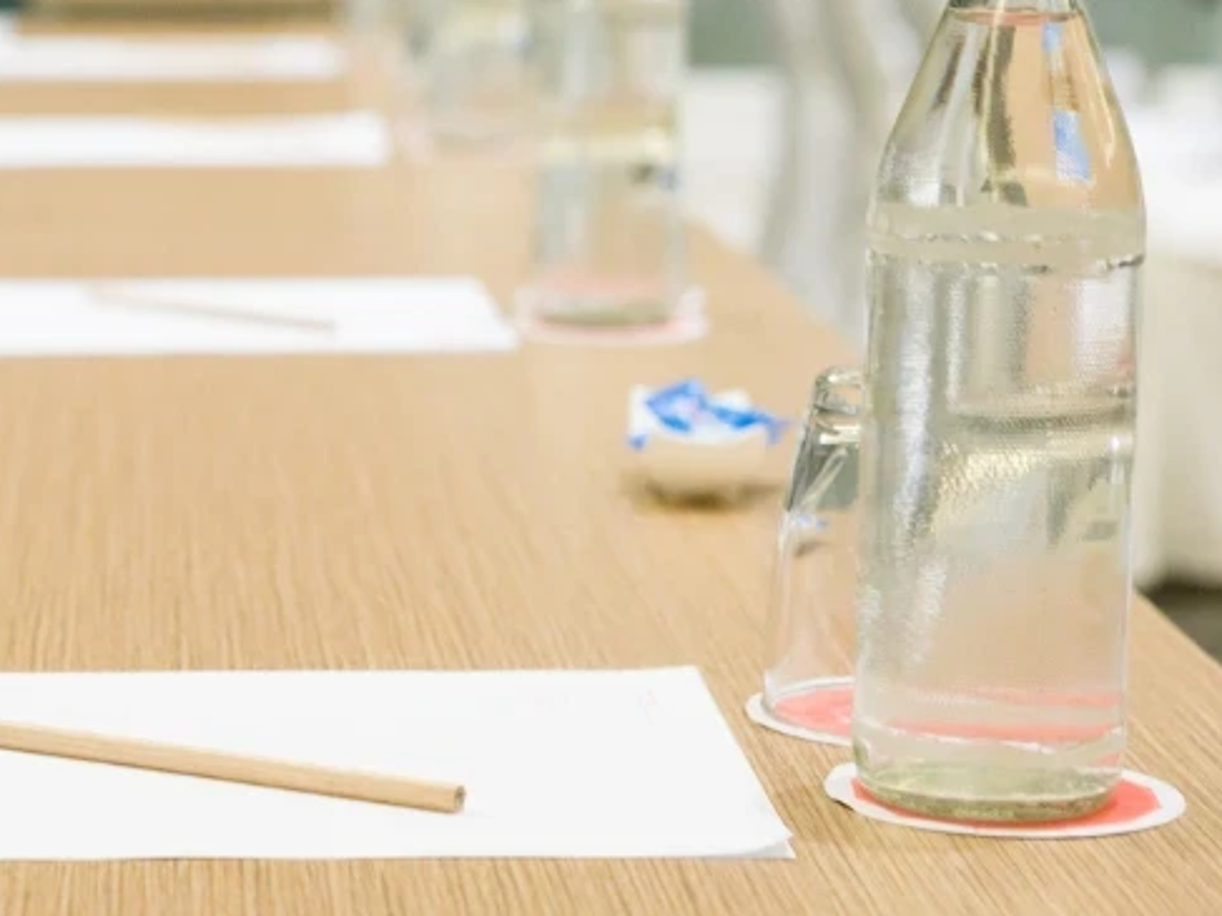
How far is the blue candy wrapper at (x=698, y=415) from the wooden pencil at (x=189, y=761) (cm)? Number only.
37
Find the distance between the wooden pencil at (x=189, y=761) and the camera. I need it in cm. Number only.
126
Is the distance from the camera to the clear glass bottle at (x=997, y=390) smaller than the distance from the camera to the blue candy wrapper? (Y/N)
Y.
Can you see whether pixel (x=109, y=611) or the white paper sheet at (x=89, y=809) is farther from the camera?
pixel (x=109, y=611)
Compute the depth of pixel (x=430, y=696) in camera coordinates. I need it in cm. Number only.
133
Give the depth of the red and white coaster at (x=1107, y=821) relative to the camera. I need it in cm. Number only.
123
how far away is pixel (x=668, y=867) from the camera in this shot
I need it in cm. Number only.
120
